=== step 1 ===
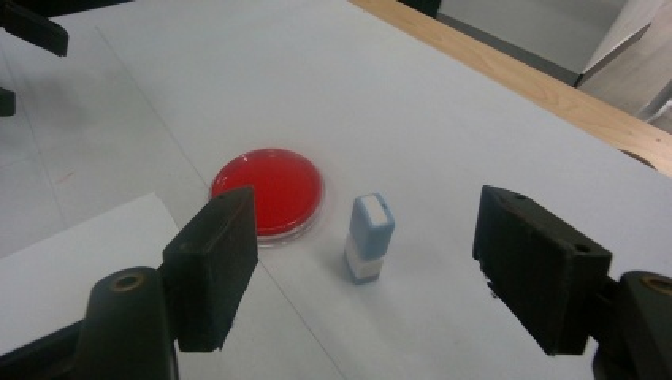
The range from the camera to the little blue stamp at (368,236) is 6.8 inches.
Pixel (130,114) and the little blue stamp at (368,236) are 10.1 inches apart.
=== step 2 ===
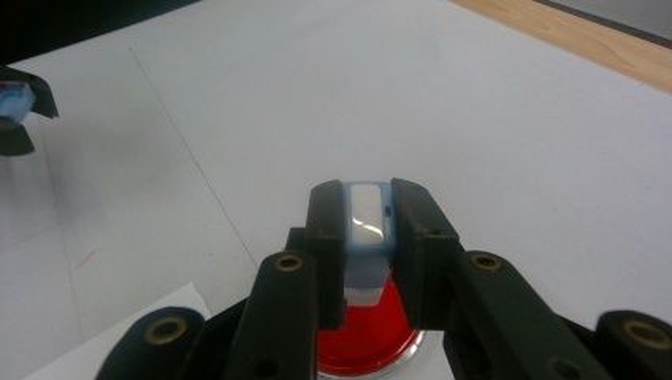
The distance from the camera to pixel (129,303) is 7.2 inches.
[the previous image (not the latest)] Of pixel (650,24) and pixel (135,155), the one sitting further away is pixel (650,24).
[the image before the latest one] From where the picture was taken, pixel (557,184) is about 10.6 inches away.
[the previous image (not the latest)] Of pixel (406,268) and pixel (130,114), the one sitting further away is pixel (130,114).
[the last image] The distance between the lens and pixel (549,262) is 7.0 inches.
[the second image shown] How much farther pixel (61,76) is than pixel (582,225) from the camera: 5.6 inches.
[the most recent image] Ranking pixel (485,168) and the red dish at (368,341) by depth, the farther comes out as pixel (485,168).
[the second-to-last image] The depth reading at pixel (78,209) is 9.4 inches.
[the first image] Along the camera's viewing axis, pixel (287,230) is 8.6 inches out.
